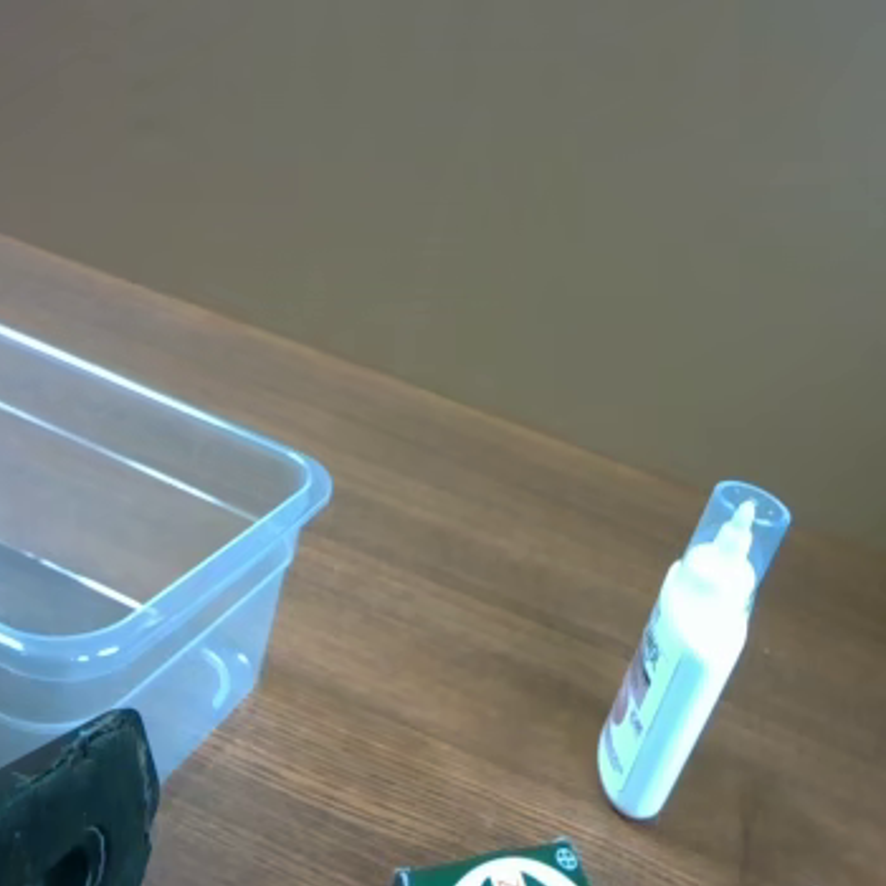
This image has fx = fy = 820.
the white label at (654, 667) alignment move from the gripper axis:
3.1cm to the right, 13.3cm down
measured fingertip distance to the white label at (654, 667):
22.6cm
